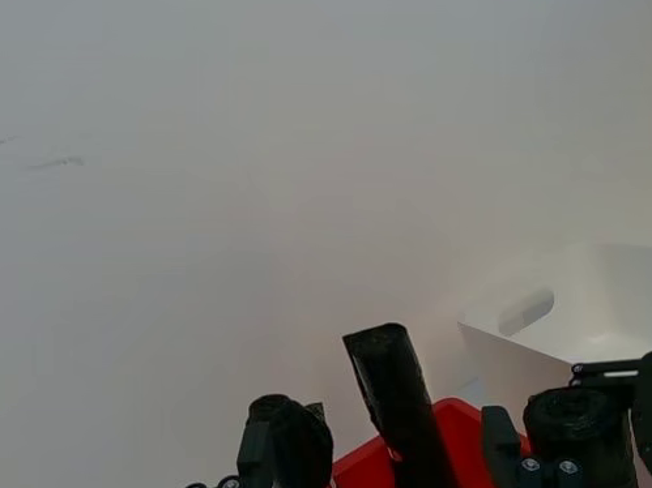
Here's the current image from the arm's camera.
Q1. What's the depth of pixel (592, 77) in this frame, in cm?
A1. roughly 59.8 centimeters

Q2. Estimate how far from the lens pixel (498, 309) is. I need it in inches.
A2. roughly 20.1 inches

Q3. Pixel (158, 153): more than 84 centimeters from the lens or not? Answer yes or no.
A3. no

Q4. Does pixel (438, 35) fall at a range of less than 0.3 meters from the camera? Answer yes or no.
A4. no

